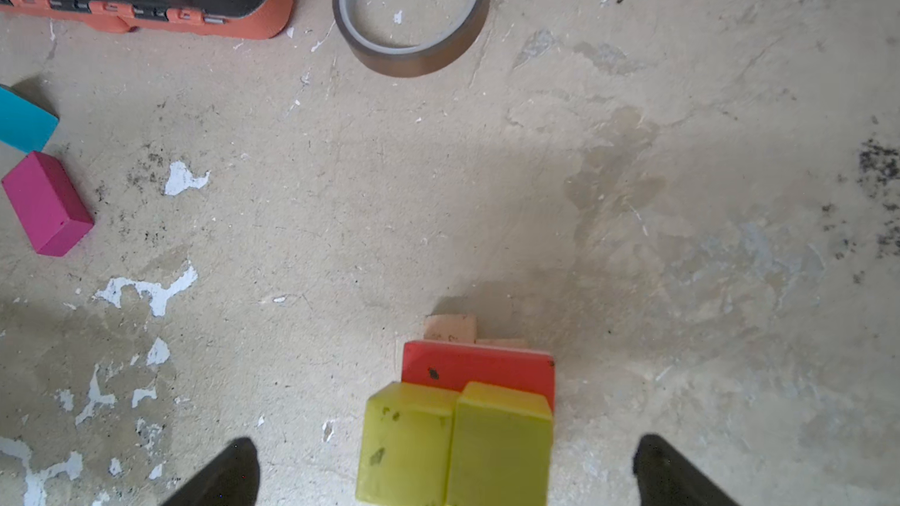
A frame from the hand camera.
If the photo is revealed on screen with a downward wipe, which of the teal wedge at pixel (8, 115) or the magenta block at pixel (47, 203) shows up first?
The teal wedge
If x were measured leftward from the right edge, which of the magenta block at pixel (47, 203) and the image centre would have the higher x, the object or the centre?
The object
